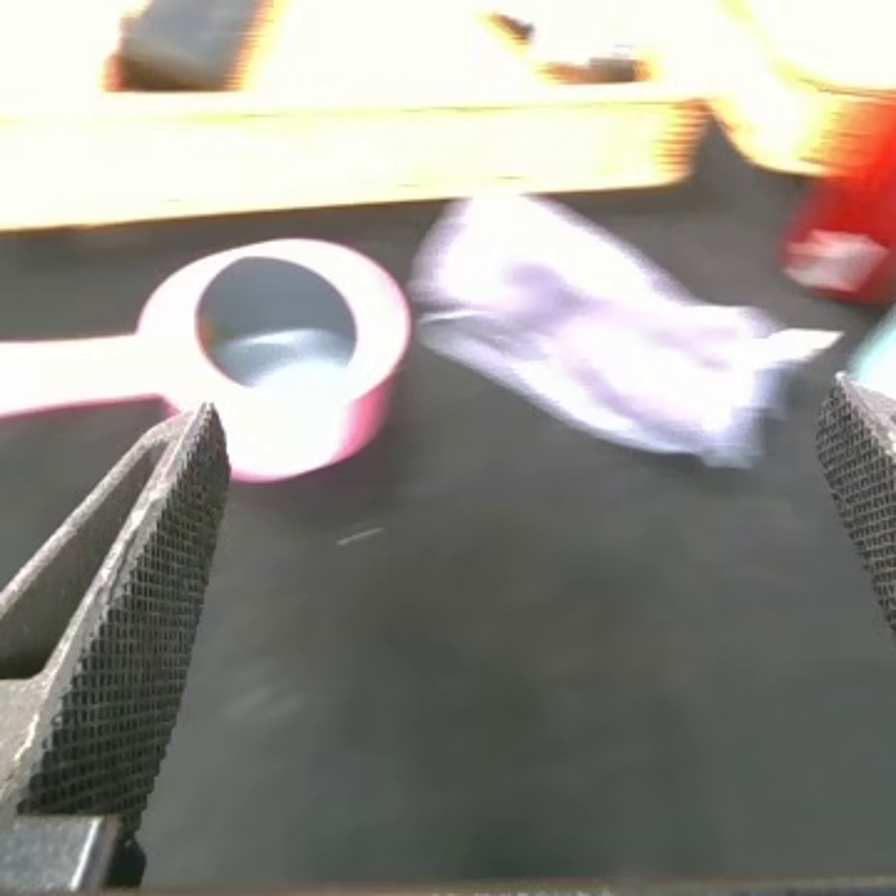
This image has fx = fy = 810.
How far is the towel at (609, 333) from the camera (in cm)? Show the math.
True span ≈ 8.7 cm
Opposite edges: (568, 422), (643, 260)
Span in pixels = √((643 − 568)² + (422 − 260)²) = 179 px
Depth = focal length × true span ÷ span in pixels = 810 × 8.7 ÷ 179 = 39.4 cm
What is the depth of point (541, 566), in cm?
32.5
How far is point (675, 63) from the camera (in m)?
0.46
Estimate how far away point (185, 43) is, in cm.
42.0
